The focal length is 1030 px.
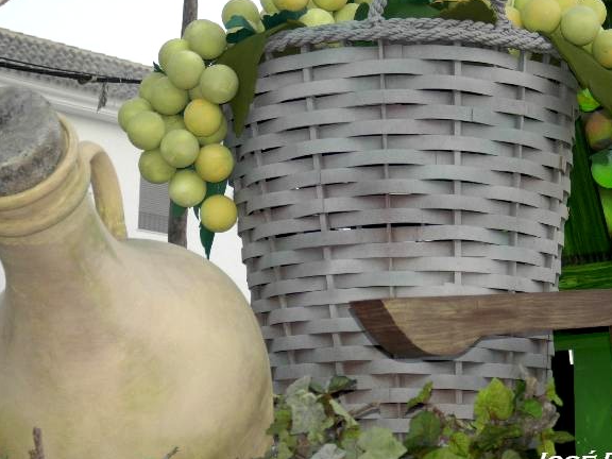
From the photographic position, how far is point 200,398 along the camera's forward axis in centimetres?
77

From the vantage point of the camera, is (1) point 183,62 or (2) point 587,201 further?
(2) point 587,201

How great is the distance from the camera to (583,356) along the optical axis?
1346 mm

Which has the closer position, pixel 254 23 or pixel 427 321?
pixel 427 321

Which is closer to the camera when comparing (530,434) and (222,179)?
(530,434)

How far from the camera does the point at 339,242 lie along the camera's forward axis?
968mm

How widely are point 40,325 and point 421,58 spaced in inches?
17.7

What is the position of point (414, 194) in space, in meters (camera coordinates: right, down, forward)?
(0.10, -0.03, 0.97)

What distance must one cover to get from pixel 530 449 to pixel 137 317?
336 millimetres

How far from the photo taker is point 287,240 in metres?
1.01

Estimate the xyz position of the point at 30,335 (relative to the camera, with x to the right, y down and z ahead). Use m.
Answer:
(-0.19, 0.07, 0.72)

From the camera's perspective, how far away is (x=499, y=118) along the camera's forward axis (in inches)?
38.8

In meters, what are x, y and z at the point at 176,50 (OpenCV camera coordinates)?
(-0.13, -0.18, 1.06)

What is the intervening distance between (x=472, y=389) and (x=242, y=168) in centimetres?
32

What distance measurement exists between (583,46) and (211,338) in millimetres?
537

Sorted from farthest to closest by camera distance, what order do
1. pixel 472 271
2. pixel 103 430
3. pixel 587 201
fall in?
pixel 587 201 → pixel 472 271 → pixel 103 430

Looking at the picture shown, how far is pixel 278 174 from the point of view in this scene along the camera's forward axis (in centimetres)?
100

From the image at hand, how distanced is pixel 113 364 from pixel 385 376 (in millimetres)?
315

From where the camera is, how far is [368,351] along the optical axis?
0.96 meters

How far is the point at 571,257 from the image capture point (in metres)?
1.32

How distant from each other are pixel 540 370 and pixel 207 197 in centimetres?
39

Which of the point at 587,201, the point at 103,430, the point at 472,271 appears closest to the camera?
the point at 103,430

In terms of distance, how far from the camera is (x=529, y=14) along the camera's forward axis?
1045mm
